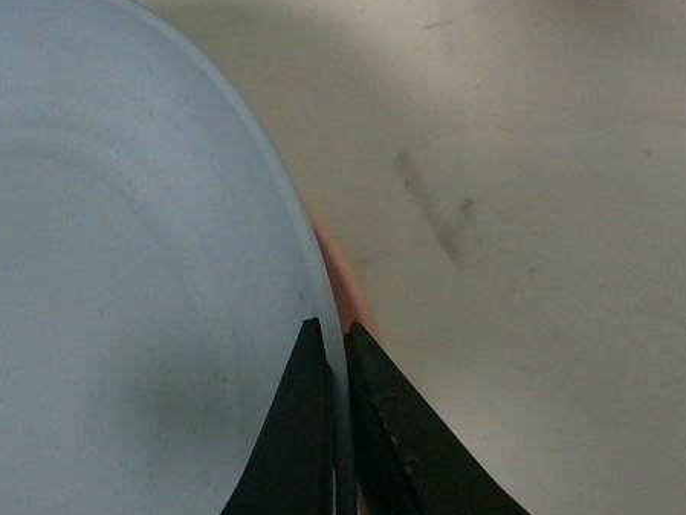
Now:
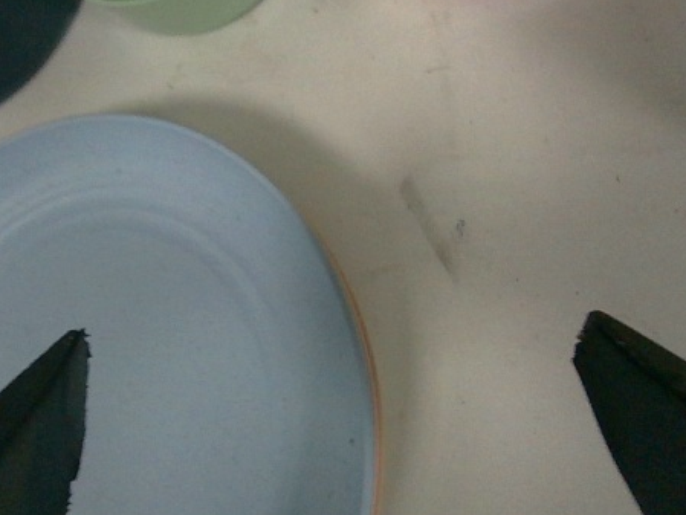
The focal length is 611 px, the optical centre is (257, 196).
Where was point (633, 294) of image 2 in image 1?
[668, 287]
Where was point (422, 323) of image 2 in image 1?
[422, 320]
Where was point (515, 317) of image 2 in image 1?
[531, 313]
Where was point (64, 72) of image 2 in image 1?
out of view
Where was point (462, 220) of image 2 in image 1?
[468, 200]
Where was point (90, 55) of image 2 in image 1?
hidden
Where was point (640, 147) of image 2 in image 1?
[674, 118]
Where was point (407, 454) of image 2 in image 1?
hidden
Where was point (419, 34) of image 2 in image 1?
out of view
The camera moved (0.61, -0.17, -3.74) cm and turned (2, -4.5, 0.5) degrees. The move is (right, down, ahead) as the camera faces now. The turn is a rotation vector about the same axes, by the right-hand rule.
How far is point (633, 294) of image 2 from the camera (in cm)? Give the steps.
Match in image 1: (668, 287)
Lens distortion: small
With the camera's turn undone = (668, 287) rotated by (-2, 4.5, -0.5) degrees = (745, 311)
Shift in x = 745 - 633 = 112 px
Pixels from centre = 745 - 257 = 488 px
Depth = (focal length · move right - pixels from centre · move ahead) / shift = (611 · 0.61 - 488 · (-3.74)) / 112 = (372.71 - (-1825.12)) / 112 = 2197.83 / 112 = 19.6 cm
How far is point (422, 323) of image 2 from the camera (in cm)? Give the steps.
Match in image 1: (422, 320)
Lens distortion: small
With the camera's turn undone = (422, 320) rotated by (-2, 4.5, -0.5) degrees = (477, 344)
Shift in x = 477 - 422 = 55 px
Pixels from centre = 477 - 257 = 220 px
Depth = (focal length · move right - pixels from centre · move ahead) / shift = (611 · 0.61 - 220 · (-3.74)) / 55 = (372.71 - (-822.8)) / 55 = 1195.51 / 55 = 21.7 cm
